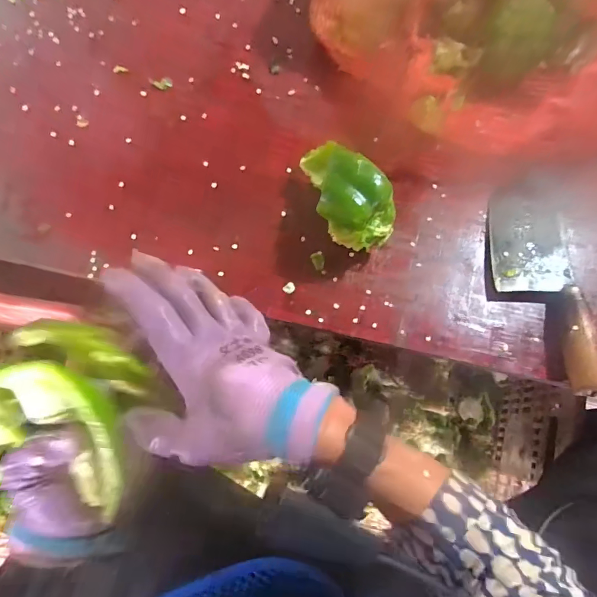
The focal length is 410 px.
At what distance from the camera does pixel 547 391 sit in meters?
0.51

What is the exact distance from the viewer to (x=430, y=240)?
0.40 m

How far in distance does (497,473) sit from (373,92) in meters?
0.57

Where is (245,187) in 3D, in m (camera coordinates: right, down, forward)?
(-0.049, -0.106, 0.429)

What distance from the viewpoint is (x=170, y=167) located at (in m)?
0.44

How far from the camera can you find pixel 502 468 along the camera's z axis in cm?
57.3

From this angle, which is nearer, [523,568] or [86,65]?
[523,568]

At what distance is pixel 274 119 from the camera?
46.6cm

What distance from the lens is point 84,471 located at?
0.830 ft

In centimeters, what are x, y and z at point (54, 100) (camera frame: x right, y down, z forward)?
(-25.0, -20.1, 48.4)

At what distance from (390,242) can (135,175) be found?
261 millimetres

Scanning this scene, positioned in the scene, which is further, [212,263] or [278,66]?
[278,66]

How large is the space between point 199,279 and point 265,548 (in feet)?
0.87

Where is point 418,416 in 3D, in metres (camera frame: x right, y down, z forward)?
(0.184, 0.183, 0.586)

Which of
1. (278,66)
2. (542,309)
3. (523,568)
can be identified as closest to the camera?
(523,568)

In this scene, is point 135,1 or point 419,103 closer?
point 419,103

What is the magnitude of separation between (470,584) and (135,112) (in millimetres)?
523

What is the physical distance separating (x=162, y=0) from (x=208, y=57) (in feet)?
0.33

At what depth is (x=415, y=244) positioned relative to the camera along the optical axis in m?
0.40

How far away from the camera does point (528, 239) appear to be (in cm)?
39.0

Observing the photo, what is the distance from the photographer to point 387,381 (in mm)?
597

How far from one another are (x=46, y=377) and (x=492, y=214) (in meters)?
0.40

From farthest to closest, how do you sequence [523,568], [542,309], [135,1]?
[135,1] → [542,309] → [523,568]
